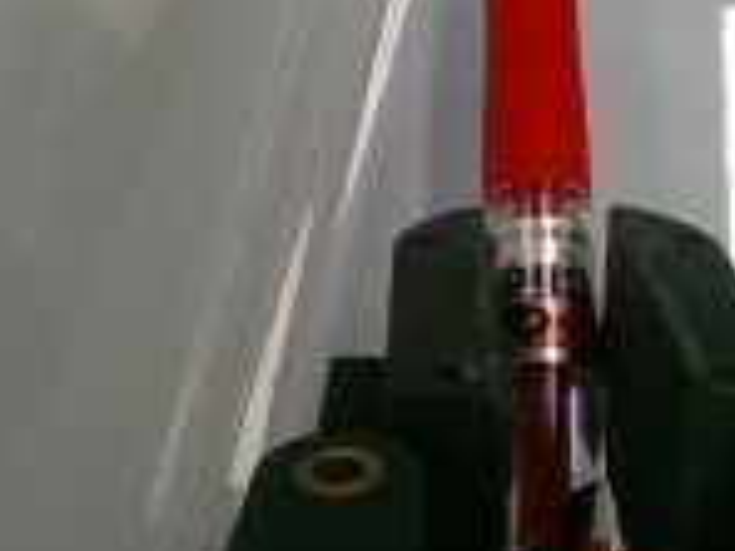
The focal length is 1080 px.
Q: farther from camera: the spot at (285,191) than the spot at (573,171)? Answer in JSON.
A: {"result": true}
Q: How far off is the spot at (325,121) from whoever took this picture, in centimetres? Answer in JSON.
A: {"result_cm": 15.2}
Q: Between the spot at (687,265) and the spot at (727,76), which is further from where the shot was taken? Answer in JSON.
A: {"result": "spot at (727,76)"}
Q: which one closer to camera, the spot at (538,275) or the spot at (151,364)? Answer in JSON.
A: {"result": "spot at (538,275)"}
